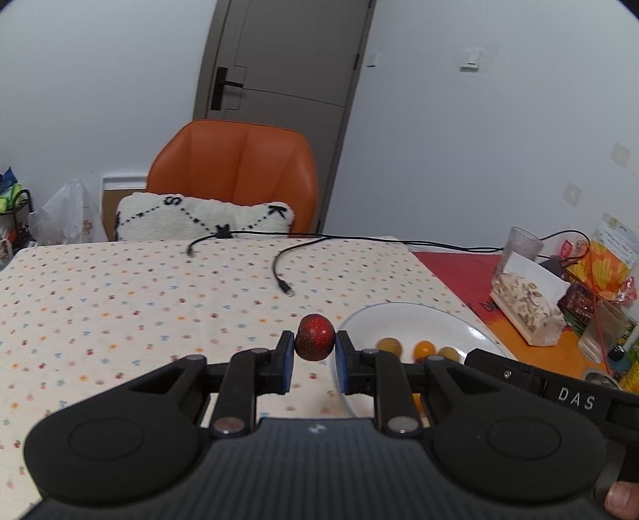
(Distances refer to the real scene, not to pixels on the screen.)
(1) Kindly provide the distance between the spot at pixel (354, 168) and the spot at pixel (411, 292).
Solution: about 51.1 inches
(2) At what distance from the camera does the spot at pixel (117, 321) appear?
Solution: about 10.0 inches
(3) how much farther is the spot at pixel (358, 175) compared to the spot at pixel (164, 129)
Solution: about 11.5 inches
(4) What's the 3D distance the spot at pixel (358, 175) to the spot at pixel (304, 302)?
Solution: about 52.6 inches
